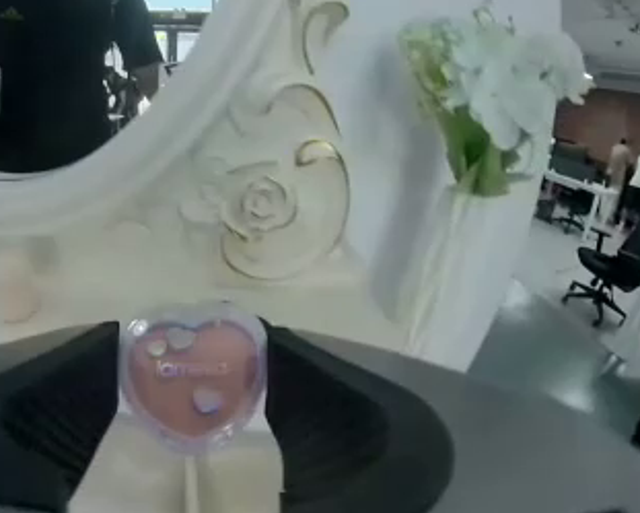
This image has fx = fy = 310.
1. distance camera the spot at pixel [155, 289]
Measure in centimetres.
26.0 centimetres
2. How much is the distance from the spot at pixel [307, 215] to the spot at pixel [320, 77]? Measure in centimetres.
11.6 centimetres
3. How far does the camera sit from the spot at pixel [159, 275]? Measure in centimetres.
26.3 centimetres
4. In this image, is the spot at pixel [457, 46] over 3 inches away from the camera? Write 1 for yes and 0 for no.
1
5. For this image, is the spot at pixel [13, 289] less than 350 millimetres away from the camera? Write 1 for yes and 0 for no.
1
